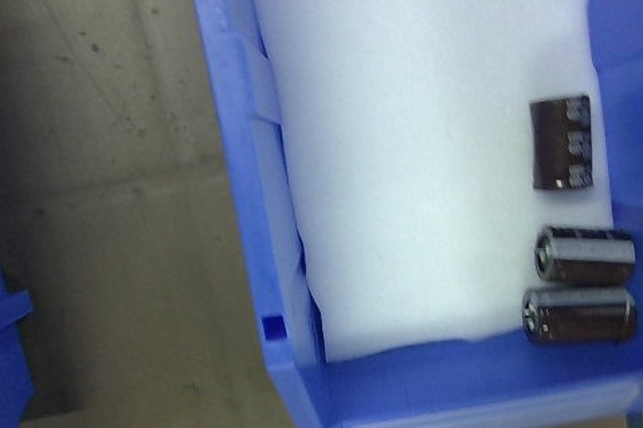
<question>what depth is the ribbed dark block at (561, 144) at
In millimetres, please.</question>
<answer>around 315 millimetres</answer>
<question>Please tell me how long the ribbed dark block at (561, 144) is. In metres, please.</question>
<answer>around 0.046 metres</answer>
